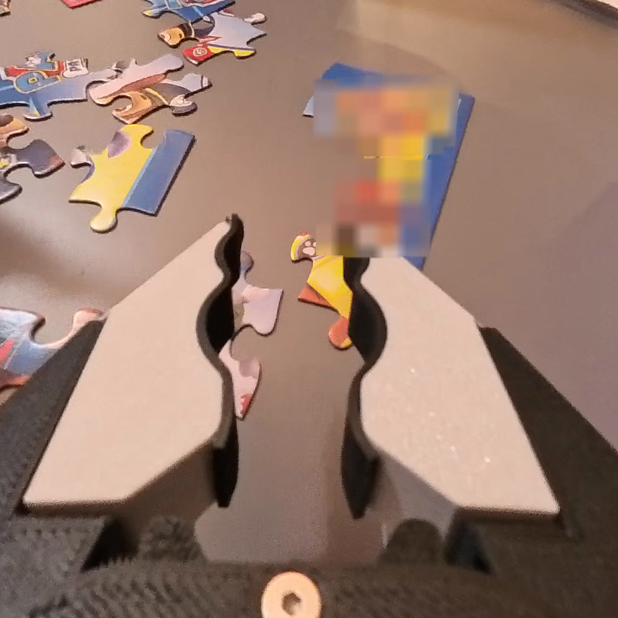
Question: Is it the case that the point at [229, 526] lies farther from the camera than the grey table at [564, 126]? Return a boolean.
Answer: False

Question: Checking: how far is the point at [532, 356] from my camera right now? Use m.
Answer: I'd estimate 0.198m.

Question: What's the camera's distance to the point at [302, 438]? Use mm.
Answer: Around 177mm.

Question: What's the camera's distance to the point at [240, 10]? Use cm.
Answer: About 33.0cm from the camera.

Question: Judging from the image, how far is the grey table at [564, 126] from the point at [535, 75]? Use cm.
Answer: It comes to 5.0cm.

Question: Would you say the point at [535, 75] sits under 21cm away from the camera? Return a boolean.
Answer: False

